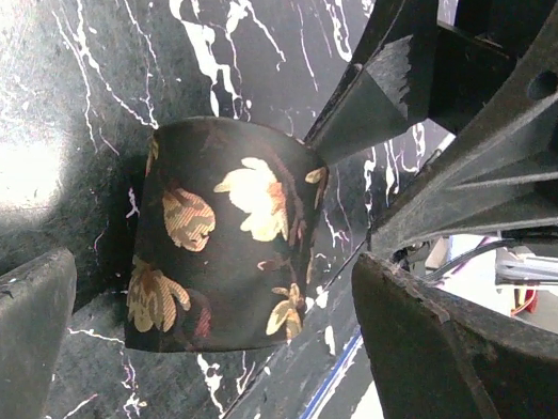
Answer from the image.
> Looking at the fabric at (236, 182), how wide is it?
[A] 6.6 cm
[B] 10.1 cm
A
> Camera distance of the fabric at (236, 182)?
[A] 8.1 cm
[B] 15.6 cm
[C] 4.2 cm
[D] 2.1 cm
B
